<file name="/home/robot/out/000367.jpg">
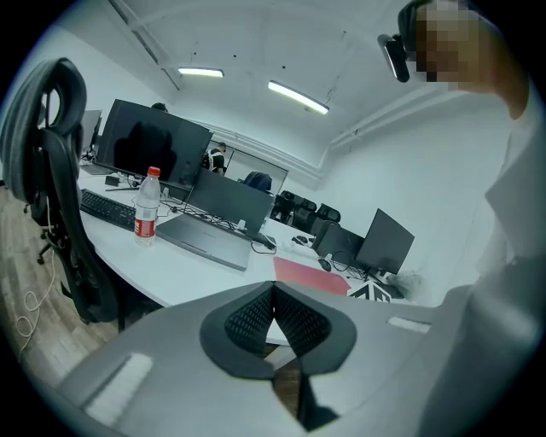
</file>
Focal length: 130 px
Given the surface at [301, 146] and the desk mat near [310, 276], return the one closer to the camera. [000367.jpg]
The desk mat near [310, 276]
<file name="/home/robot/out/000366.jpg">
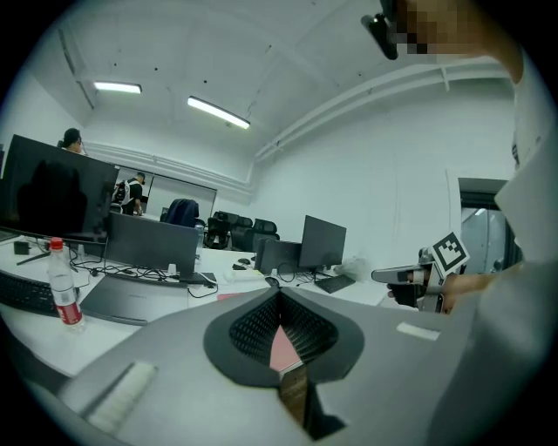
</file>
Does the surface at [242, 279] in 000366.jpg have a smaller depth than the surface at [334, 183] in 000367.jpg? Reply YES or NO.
YES
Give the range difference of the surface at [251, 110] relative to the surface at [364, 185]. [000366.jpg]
0.92 m
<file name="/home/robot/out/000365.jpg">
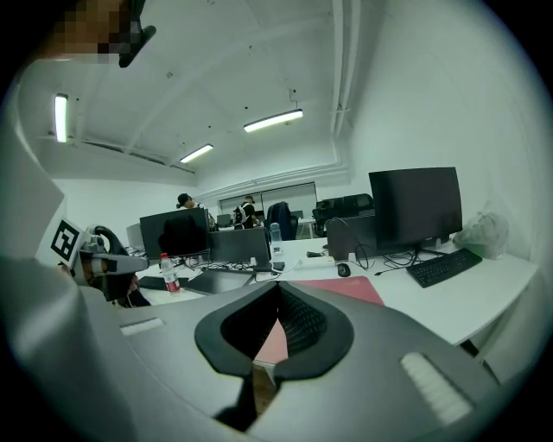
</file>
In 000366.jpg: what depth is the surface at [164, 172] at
2.57 m
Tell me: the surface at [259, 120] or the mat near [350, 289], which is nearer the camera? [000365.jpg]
The mat near [350, 289]
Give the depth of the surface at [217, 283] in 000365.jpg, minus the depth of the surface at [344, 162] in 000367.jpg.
-2.18 m
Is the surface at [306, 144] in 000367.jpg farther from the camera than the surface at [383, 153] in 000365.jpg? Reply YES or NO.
YES
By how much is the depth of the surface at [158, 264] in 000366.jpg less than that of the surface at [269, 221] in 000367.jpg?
0.73 m
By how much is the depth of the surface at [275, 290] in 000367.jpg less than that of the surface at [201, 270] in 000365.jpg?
0.70 m
